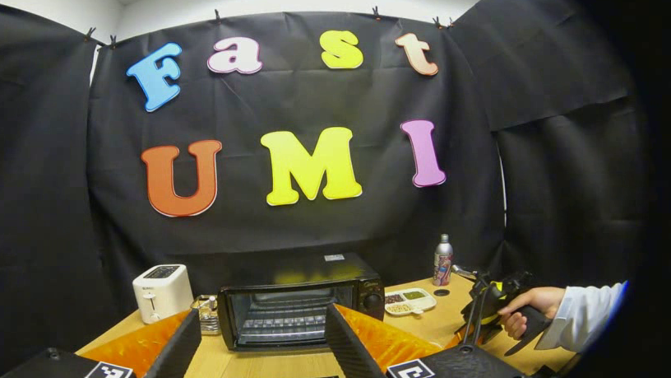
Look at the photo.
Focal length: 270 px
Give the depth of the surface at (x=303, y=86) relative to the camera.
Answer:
95.2 centimeters
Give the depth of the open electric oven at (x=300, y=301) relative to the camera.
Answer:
62.7 centimeters
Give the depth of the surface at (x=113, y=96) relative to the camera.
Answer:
72.5 centimeters
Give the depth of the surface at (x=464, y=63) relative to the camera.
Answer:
103.4 centimeters
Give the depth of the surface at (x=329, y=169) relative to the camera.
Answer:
92.9 centimeters
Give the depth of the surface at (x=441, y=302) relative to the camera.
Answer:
62.8 centimeters
